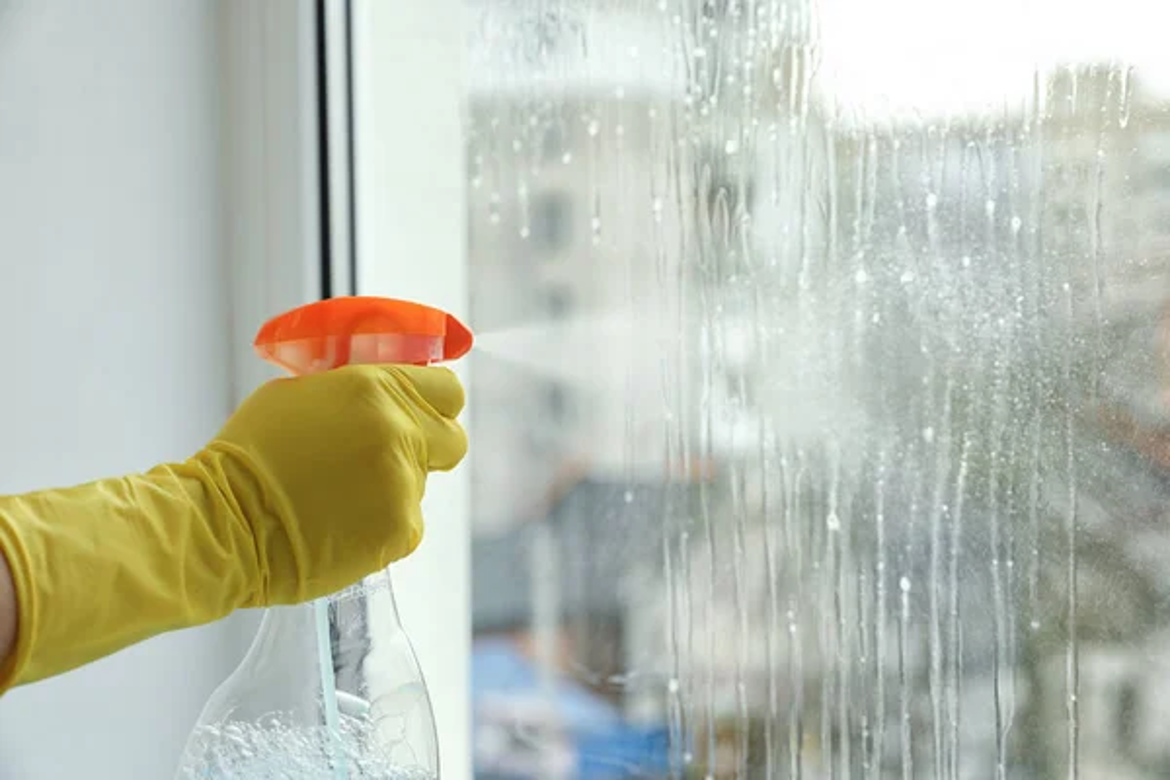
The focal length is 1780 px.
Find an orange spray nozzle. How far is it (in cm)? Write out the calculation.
Pixel: (361, 334)
Endpoints: (256, 338), (470, 332)
Size in the image = √((470 - 256)² + (338 - 332)²) = 214 px
True size ≈ 10.0 cm
Depth = focal length · true size / size in the image = 1780 · 10.0 / 214 = 83.2 cm
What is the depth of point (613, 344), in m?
1.021
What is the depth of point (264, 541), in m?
0.807
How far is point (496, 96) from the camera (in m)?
1.070
